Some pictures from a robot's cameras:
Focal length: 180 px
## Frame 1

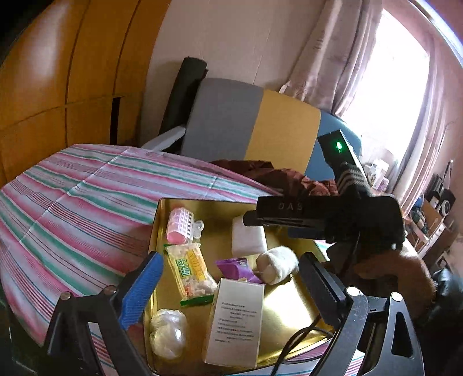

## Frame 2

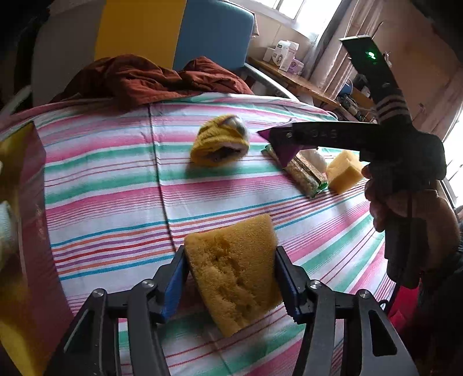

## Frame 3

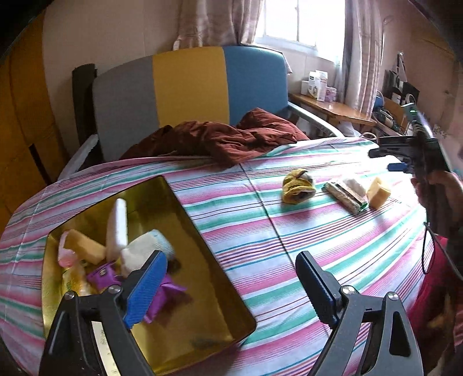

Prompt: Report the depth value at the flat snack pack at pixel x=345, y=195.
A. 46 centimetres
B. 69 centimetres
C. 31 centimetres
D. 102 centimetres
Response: C.

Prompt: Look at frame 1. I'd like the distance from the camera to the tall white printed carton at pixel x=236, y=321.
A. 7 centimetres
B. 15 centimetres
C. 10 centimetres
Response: B.

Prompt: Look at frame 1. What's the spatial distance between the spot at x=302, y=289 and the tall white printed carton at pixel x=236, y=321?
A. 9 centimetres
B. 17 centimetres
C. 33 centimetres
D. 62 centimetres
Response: B.

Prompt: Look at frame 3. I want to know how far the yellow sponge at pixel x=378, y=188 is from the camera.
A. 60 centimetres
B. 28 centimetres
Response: B.

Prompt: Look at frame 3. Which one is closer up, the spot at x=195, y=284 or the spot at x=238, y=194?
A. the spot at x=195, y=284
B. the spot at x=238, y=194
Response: A.

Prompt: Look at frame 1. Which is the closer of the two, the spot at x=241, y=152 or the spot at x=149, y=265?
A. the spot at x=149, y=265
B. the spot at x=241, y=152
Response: A.

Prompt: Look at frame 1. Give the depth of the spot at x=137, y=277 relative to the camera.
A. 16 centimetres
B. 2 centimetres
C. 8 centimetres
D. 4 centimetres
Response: C.

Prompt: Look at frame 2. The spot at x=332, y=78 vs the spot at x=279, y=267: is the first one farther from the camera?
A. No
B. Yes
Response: B.

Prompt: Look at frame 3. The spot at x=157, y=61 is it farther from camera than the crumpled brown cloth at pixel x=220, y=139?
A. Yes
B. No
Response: A.

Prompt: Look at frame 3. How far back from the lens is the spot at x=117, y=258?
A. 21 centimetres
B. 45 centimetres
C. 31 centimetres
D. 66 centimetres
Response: A.

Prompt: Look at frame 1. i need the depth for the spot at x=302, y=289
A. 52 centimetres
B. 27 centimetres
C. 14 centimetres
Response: B.

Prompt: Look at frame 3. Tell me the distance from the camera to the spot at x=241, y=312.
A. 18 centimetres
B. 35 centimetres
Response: A.

